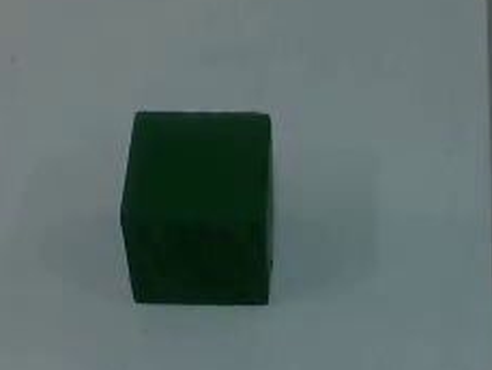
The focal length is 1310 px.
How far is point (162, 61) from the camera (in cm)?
55.9
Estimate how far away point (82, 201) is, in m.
0.508
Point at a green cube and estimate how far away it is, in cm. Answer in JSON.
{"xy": [200, 166], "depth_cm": 44.6}
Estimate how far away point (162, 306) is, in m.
0.473
